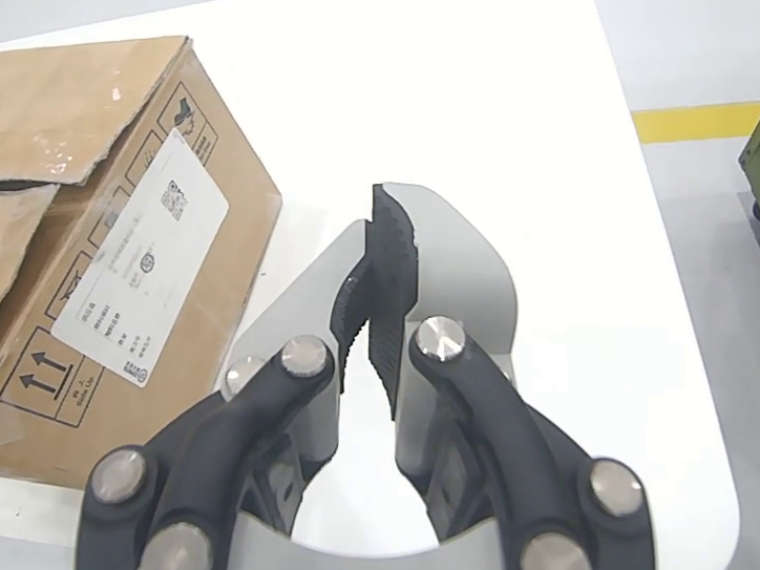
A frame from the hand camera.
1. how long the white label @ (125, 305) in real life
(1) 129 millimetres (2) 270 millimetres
(1)
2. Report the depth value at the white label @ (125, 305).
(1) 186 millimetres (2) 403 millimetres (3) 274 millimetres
(3)
